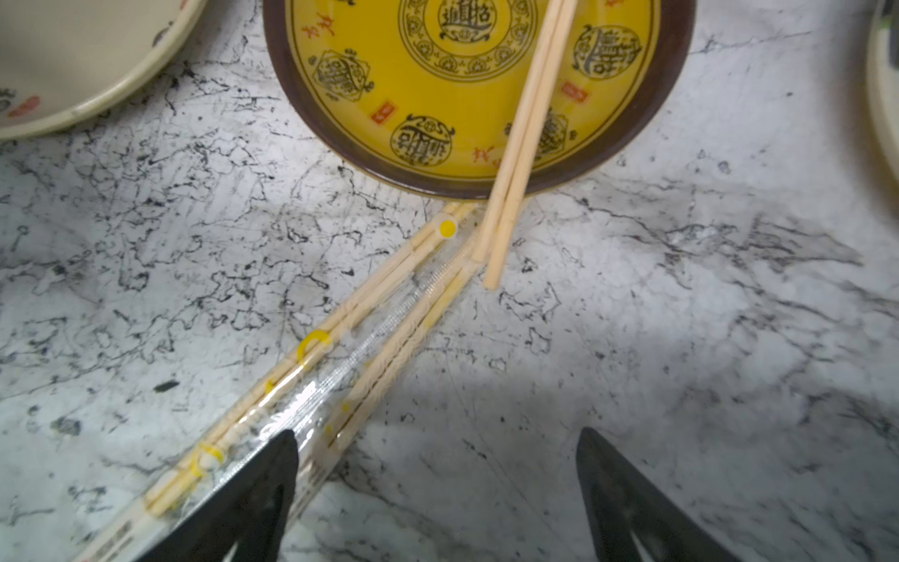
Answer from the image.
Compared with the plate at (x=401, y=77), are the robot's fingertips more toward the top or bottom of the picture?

bottom

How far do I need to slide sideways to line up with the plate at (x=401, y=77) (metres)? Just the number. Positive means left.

0.016

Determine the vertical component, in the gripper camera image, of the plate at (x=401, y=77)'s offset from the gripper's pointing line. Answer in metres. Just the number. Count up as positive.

0.097

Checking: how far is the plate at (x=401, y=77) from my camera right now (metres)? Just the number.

0.127

